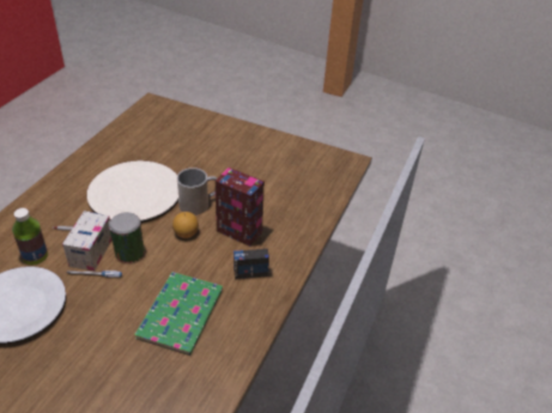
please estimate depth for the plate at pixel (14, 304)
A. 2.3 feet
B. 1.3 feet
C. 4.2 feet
C.
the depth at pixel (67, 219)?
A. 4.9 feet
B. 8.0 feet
A.
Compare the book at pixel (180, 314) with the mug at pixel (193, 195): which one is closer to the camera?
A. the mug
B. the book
B.
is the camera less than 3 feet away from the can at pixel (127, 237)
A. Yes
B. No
B.
